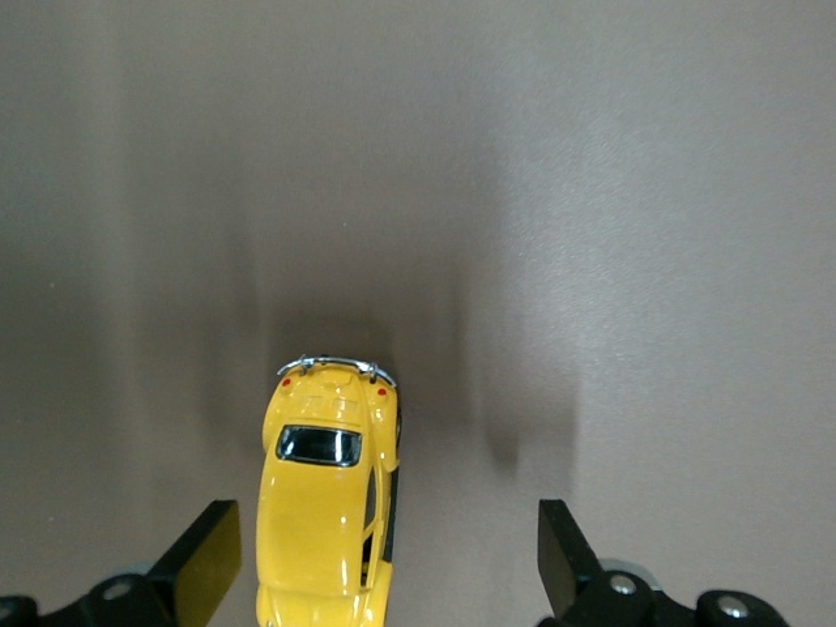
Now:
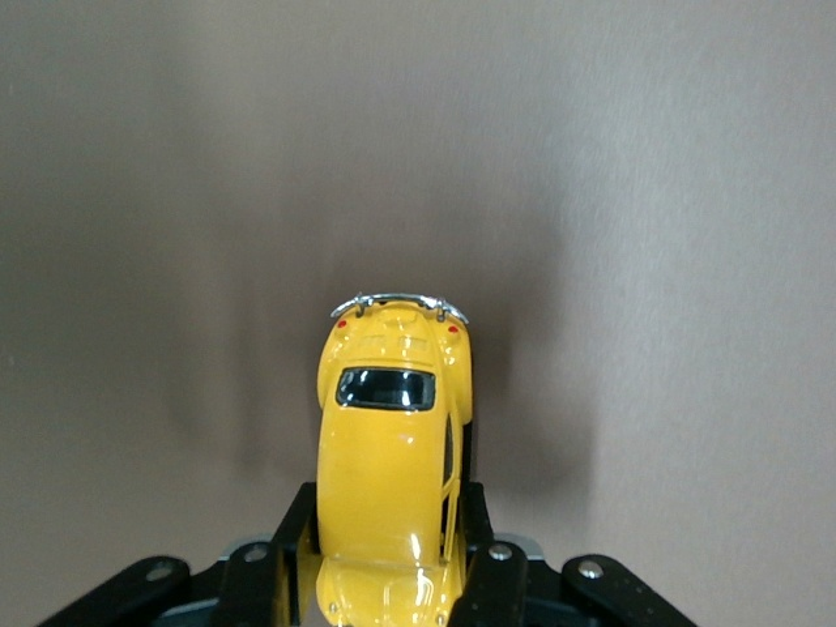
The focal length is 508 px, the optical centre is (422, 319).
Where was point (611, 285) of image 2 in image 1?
[586, 457]
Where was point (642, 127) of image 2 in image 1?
[609, 335]
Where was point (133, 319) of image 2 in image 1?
[172, 479]
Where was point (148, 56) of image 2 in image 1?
[184, 260]
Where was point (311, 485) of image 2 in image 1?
on the gripper
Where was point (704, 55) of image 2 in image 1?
[657, 282]
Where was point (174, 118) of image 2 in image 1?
[208, 312]
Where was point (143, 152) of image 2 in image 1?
[179, 339]
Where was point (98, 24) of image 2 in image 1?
[138, 231]
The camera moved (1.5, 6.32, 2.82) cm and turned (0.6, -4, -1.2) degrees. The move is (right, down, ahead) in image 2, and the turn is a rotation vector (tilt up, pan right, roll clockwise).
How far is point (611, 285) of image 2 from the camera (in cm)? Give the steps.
Same point in image 1: (586, 457)
Lens distortion: small
Corrected for the turn = (586, 457) rotated by (-0.6, 4, 1.2) degrees = (624, 470)
Disparity in y = 470 - 285 = 185 px
Pixels from centre = 470 - 319 = 151 px
Depth = (focal length * move down - pixels from centre * move ahead) / disparity = (508 * 6.32 - 151 * 2.82) / 185 = (3210.56 - 425.82) / 185 = 2784.74 / 185 = 15.1 cm
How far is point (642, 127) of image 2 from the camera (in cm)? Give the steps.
Same point in image 1: (609, 335)
Lens distortion: small
Corrected for the turn = (609, 335) rotated by (-0.6, 4, 1.2) degrees = (650, 345)
Disparity in y = 345 - 127 = 218 px
Pixels from centre = 345 - 319 = 26 px
Depth = (focal length * move down - pixels from centre * move ahead) / disparity = (508 * 6.32 - 26 * 2.82) / 218 = (3210.56 - 73.32) / 218 = 3137.24 / 218 = 14.4 cm
